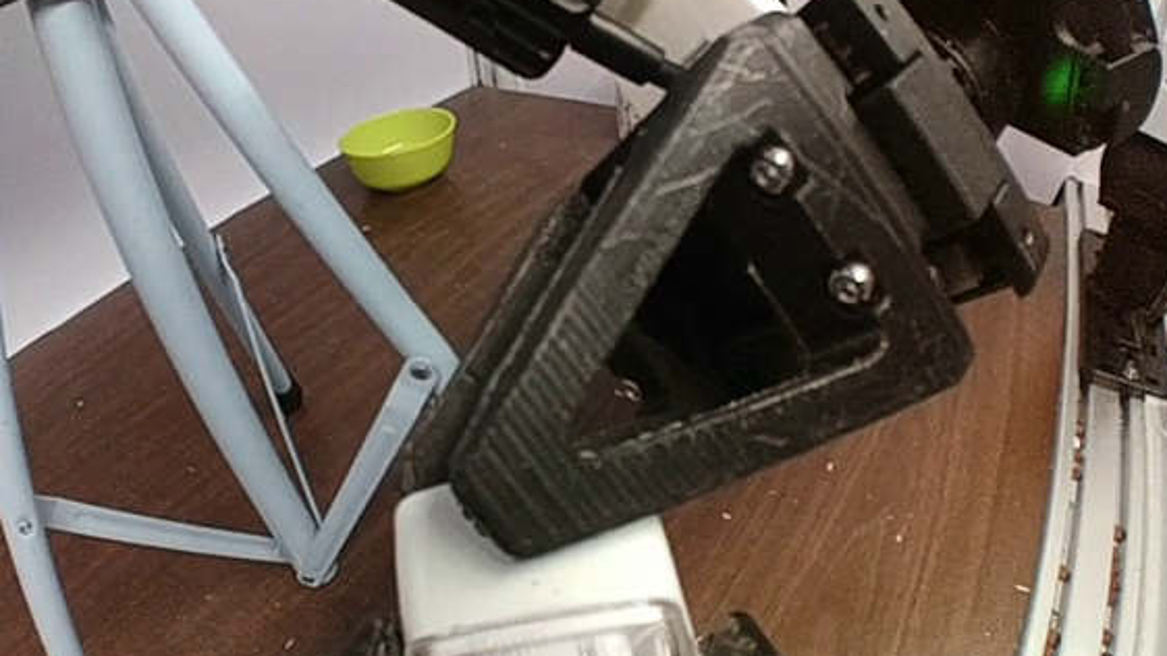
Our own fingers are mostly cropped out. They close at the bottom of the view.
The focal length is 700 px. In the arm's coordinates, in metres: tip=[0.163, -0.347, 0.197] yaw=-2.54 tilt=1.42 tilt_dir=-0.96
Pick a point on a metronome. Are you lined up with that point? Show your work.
Metronome: at (543, 571)
Spot straight below the gripper: (557, 653)
Error right in the picture: about 0.000 m
Error up in the picture: about 0.001 m
Picture right, in the arm's axes = (cos(yaw), sin(yaw)) = (cos(-2.54), sin(-2.54)) = (-0.824, -0.566)
Picture up, in the arm's axes = (-sin(yaw), cos(yaw)) = (0.566, -0.824)
Move = error right * picture right + error up * picture up = 0.000 * (-0.824, -0.566) + 0.001 * (0.566, -0.824) = (0.001, -0.001) m
Goal = tip + move = (0.163, -0.347) + (0.001, -0.001) = (0.164, -0.348) m
Distance to move = sqrt(0.001^2 + (-0.001)^2) = 0.001 m
Lined up (within 0.02 m)? 0.001 < 0.02, so yes
